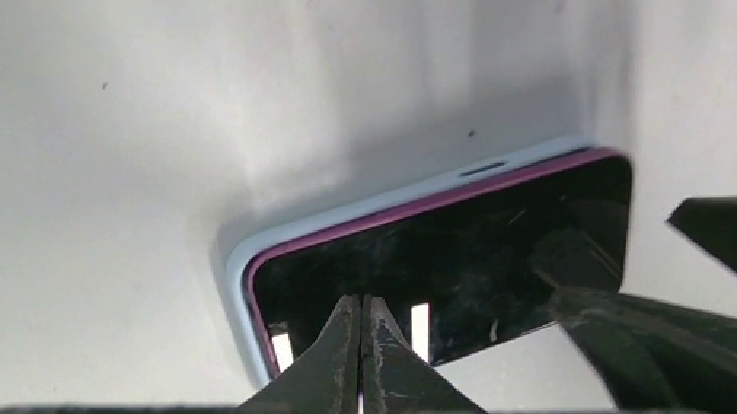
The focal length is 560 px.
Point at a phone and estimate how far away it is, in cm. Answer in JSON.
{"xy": [466, 250], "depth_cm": 20.4}
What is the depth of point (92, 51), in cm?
15.2
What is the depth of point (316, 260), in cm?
18.5
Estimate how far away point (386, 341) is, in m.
0.108
